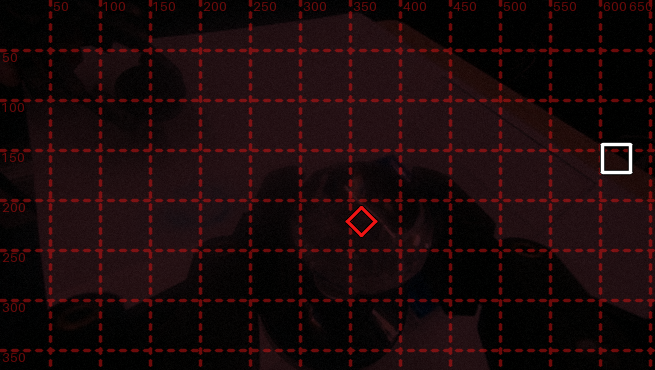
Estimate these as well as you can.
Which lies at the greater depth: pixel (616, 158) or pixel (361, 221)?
Pixel (616, 158) lies farther out.
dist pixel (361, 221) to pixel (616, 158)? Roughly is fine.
Somewhere around 20 inches.
